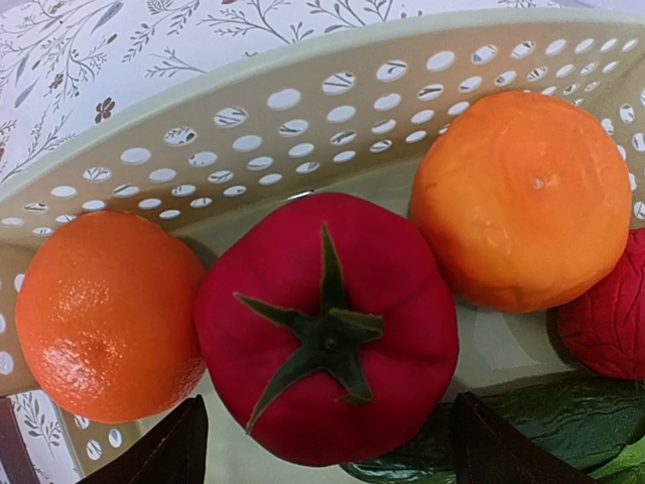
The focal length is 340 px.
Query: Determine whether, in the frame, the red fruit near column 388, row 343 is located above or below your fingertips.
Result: The red fruit near column 388, row 343 appears above the fingertips in the frame.
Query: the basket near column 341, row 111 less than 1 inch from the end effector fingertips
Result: nope
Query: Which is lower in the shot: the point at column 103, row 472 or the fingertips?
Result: The point at column 103, row 472 is lower in the shot.
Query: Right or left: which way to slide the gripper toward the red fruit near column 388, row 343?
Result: It's right for the red fruit near column 388, row 343.
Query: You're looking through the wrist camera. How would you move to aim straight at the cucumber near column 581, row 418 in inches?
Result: Correction is 3.7 inches to the right and 0.4 inches down.
